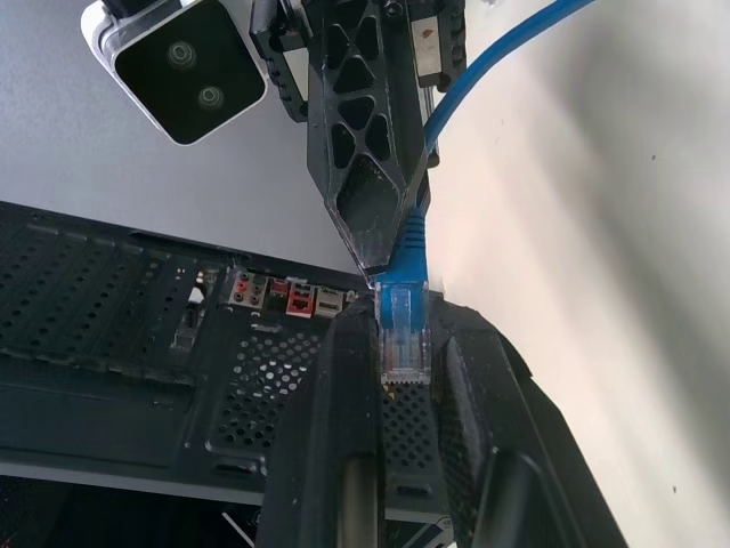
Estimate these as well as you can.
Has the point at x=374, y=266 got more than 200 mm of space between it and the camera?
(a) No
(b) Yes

(a)

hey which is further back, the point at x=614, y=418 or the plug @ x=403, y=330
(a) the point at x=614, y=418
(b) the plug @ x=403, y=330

(a)

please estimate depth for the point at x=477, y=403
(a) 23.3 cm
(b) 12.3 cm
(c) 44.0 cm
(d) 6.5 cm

(d)

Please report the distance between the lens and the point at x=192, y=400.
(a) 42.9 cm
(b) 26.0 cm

(b)

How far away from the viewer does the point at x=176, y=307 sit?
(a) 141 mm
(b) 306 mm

(b)

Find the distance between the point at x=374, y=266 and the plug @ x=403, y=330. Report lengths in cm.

1.6 cm

